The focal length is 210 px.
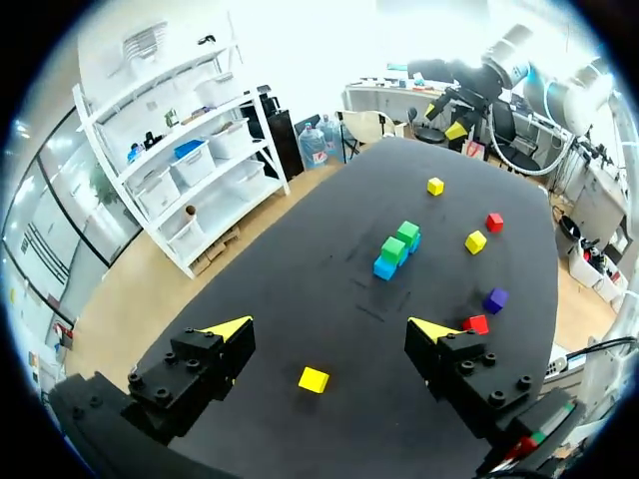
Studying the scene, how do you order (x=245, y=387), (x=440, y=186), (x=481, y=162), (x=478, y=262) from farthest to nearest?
(x=481, y=162)
(x=440, y=186)
(x=478, y=262)
(x=245, y=387)

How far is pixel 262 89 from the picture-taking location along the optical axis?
1446 millimetres

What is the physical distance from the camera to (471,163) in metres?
0.564

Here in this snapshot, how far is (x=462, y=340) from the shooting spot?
6.7cm

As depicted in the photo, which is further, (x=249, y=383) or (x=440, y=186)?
(x=440, y=186)

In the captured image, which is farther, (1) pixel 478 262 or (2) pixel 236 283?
(2) pixel 236 283

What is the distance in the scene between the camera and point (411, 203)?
0.473m

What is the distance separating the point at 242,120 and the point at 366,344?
1606mm

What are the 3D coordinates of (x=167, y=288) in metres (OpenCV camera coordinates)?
(-1.358, 0.377, 1.351)

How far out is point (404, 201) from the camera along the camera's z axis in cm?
48.2

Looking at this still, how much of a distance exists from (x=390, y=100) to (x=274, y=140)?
1.930 meters

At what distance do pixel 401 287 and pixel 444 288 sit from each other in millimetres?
79

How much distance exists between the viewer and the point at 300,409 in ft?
0.761

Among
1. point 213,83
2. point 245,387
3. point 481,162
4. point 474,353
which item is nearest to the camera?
point 474,353

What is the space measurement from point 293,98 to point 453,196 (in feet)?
6.922

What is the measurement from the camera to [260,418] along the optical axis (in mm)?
223

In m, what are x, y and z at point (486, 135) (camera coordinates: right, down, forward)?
(1.717, -1.187, 1.580)

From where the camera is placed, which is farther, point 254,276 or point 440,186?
point 440,186

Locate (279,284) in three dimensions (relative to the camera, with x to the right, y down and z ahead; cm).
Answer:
(-9.4, 7.7, 38.4)

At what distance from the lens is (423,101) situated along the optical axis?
2140mm

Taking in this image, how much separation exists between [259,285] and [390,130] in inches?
60.68

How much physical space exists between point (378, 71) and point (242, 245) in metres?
2.892

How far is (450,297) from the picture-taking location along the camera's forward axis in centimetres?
30.7
